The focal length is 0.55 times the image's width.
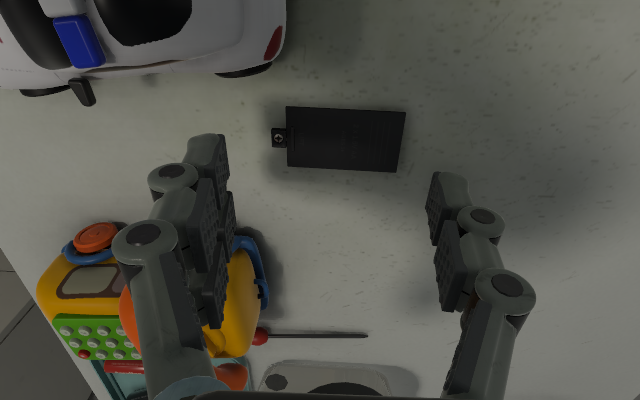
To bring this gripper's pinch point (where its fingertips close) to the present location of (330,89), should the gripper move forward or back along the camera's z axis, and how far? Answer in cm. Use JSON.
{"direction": "forward", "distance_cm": 3.0}

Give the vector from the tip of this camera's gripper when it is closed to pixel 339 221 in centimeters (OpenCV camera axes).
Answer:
(0.8, 1.6, 7.7)

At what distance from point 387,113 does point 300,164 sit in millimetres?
54

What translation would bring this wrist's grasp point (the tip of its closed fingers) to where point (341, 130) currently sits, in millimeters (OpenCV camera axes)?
(7, -33, 40)

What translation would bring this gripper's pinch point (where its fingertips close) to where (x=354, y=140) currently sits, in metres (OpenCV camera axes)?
(0.014, -0.029, 0.042)

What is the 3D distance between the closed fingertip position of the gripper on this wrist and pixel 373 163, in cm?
5.7

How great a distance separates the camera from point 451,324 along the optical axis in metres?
0.273

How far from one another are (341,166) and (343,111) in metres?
0.031

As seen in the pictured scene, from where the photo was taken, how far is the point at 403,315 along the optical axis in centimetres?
27.0

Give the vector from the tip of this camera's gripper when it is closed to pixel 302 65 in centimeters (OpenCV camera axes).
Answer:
(-1.2, -6.1, 2.5)

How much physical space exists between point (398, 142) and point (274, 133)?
0.211 ft

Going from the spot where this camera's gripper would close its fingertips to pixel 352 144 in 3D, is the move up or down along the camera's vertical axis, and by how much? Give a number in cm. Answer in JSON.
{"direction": "up", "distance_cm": 2.7}

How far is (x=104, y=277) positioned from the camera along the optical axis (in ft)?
0.671

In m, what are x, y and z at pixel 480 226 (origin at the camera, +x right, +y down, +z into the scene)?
(0.051, 0.008, 0.115)

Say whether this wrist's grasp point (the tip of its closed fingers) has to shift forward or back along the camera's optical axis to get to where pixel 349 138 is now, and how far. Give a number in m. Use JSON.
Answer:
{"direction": "forward", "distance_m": 0.042}

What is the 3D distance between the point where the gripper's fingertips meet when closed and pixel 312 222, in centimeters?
8.0

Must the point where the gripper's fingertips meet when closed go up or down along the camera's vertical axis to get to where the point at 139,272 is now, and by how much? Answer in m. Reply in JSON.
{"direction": "down", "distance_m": 0.019}

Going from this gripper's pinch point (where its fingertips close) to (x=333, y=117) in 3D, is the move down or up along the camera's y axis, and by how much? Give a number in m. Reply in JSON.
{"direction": "up", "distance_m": 0.039}

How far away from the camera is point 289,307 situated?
271 mm

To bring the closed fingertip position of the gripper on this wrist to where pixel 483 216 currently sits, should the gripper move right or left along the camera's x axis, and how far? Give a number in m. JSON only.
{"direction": "right", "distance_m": 0.050}
